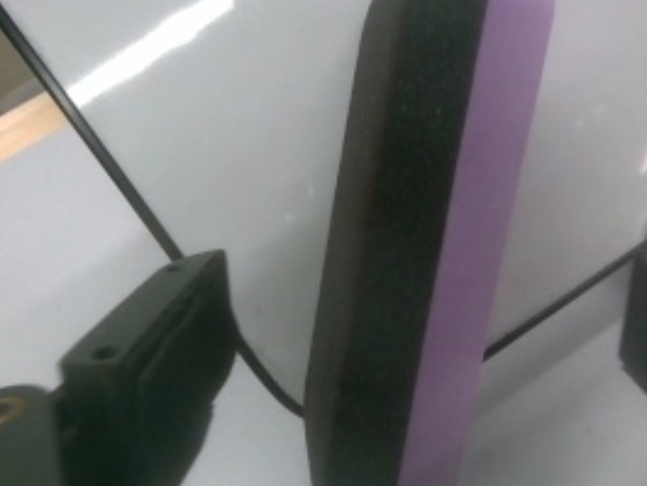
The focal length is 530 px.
- Find the distance between the spot at (638, 482) and the camera. Measure in millimetres. Answer in a sentence.
- The spot at (638, 482) sits about 146 mm away.
- What's the camera's distance to the purple-and-black foam whiteboard eraser seen at (426, 233) in millimetres? Tell me briefly.
- About 96 mm from the camera.
- Between the purple-and-black foam whiteboard eraser seen at (426, 233) and the spot at (462, 18), what's the distance in millimetres? Tell me briefly.
- Around 38 mm.
- Which of the spot at (162, 54) and the spot at (140, 235) is at the front, depth-wise? Tell me briefly.
- Going with the spot at (162, 54).
- Straight-line distance, the spot at (140, 235) to the spot at (560, 235) in millimetres? Answer in a sentence.
- I get 195 mm.
